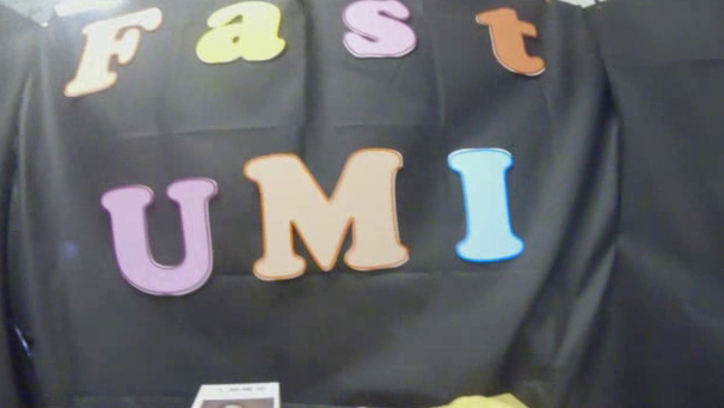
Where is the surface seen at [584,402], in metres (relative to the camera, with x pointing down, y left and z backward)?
(0.624, -0.680, -0.875)

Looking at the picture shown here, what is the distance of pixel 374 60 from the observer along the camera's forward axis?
978 millimetres

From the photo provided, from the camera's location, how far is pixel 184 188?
2.899ft

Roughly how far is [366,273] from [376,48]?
0.675 meters

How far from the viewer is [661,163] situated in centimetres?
84.0

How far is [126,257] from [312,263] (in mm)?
476

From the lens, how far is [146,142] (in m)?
0.886

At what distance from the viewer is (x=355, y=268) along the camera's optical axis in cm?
90.1

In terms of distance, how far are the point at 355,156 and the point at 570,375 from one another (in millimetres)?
878

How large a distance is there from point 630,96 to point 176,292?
4.634 feet

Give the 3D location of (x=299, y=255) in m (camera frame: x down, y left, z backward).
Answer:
(0.135, 0.146, -0.894)

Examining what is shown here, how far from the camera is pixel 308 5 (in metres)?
0.986

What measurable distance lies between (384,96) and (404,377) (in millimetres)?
801

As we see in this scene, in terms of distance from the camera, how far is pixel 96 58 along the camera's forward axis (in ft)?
2.978

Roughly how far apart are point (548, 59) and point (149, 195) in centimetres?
120.7

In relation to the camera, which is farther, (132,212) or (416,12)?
(416,12)

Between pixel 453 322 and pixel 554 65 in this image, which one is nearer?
pixel 453 322

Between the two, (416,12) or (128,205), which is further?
(416,12)

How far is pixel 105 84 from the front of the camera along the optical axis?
0.898 meters

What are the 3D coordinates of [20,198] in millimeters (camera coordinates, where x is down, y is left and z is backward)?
(-81, 941, -791)

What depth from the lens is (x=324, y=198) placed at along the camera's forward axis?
914 mm
